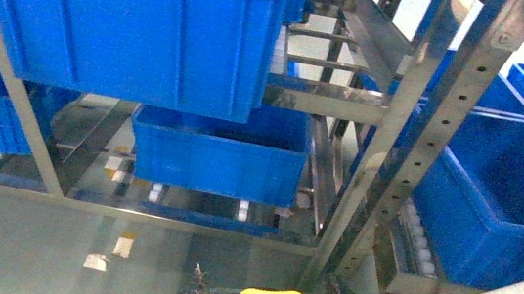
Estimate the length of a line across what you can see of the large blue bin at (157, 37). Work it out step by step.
Physical size ≈ 32.3 cm
Edge pixels: (4, 37), (277, 37)
Size in the image = 277 - 4 = 273 px
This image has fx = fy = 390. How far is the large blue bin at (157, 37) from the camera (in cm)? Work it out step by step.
Distance from the camera = focal length * physical size / size in the image = 390 * 32.3 / 273 = 46.1 cm
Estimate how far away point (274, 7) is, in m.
0.399
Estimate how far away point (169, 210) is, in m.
0.938
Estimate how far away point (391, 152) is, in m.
0.806
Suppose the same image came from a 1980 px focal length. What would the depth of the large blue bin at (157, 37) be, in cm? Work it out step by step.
Distance from the camera = focal length * physical size / size in the image = 1980 * 32.3 / 273 = 234.3 cm
